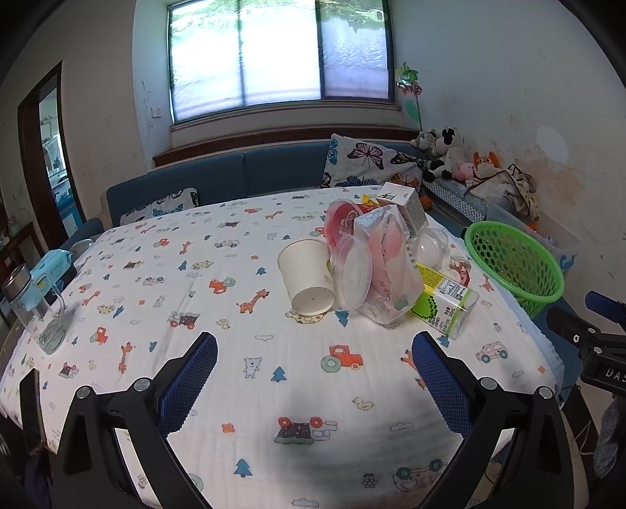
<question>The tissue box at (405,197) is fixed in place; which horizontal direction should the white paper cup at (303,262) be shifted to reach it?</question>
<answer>Right</answer>
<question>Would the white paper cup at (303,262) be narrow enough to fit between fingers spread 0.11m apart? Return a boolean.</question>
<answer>True</answer>
